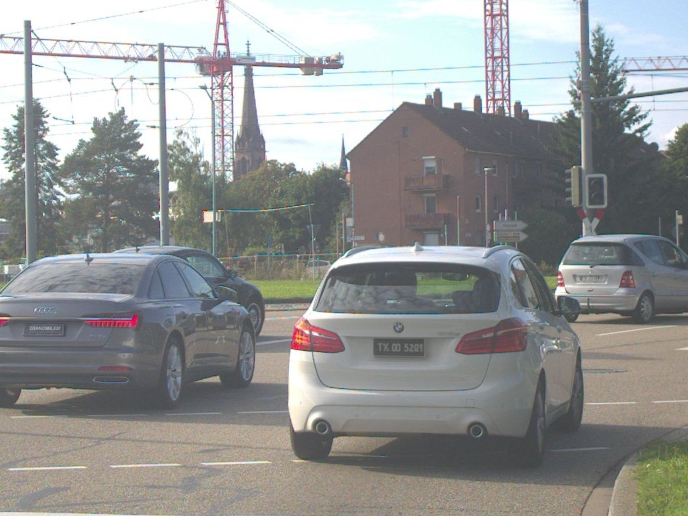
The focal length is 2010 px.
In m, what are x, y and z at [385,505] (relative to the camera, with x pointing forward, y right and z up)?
(12.35, 0.25, -1.51)

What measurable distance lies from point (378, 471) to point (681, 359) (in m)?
12.8

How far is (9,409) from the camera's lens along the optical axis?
60.9 feet

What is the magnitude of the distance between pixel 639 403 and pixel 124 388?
17.0 ft

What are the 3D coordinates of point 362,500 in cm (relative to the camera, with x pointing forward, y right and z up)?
(1238, 12, -148)

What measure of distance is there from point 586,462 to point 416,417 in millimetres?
1988

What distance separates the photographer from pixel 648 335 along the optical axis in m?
31.4

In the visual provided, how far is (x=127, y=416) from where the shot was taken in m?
18.0

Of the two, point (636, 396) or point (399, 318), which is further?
point (636, 396)

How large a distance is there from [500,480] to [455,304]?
1.22 m

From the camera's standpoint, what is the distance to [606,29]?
191 feet

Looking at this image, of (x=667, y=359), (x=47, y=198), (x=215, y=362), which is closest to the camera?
(x=215, y=362)

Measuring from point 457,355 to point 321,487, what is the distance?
1.27 metres

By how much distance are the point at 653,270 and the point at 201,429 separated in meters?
19.4

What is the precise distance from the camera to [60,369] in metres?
17.6

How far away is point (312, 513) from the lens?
38.4 feet

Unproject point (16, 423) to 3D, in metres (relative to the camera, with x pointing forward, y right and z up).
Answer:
(17.21, -2.81, -1.41)

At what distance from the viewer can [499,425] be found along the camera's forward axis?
1329 cm

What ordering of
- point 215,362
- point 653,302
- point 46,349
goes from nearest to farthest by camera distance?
point 46,349
point 215,362
point 653,302

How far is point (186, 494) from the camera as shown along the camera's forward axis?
12662mm

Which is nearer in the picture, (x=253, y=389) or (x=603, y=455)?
(x=603, y=455)

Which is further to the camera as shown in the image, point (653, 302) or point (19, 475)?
point (653, 302)

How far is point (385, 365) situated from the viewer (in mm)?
13502
